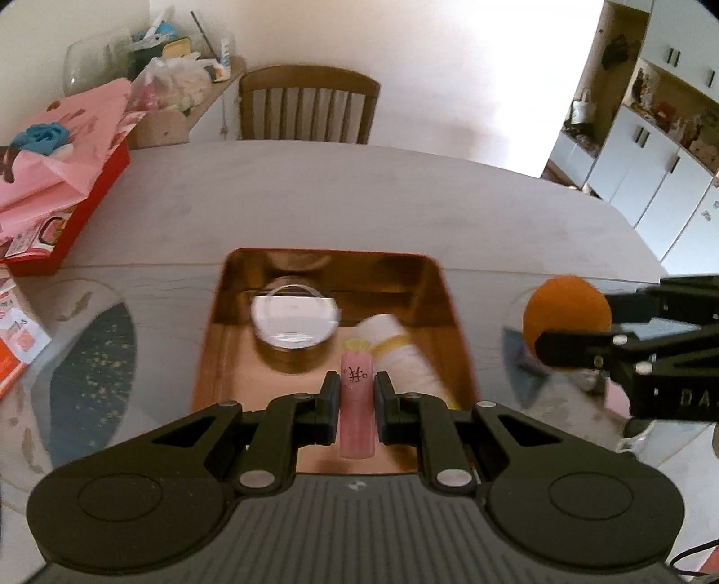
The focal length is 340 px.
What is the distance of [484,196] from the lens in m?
0.51

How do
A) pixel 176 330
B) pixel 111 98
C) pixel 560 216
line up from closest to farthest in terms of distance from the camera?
1. pixel 176 330
2. pixel 111 98
3. pixel 560 216

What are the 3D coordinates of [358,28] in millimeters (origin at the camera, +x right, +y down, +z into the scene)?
(8, -881, 834)

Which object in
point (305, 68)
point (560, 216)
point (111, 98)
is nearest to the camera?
point (111, 98)

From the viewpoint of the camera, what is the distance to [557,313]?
0.15 meters

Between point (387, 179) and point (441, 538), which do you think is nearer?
point (441, 538)

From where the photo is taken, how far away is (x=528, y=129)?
1.15 meters

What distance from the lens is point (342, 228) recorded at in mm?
399

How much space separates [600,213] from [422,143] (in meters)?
0.80

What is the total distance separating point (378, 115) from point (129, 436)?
3.975 ft

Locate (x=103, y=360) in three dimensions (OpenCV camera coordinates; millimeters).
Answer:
(-233, 57, 242)

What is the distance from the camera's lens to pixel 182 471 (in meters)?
0.06

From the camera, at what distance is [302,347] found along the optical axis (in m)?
0.26

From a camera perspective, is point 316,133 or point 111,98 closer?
point 111,98

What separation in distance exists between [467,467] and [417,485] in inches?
0.48

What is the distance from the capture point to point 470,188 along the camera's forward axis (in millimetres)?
516

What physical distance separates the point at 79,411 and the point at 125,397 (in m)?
0.05

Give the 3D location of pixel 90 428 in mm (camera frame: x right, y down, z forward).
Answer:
(-222, 108, 200)

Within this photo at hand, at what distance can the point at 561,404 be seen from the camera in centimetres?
27.9

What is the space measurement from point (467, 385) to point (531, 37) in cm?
132.3

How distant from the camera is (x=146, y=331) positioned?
0.27 meters

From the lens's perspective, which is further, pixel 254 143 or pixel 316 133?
pixel 316 133

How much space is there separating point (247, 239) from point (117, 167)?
31.1cm
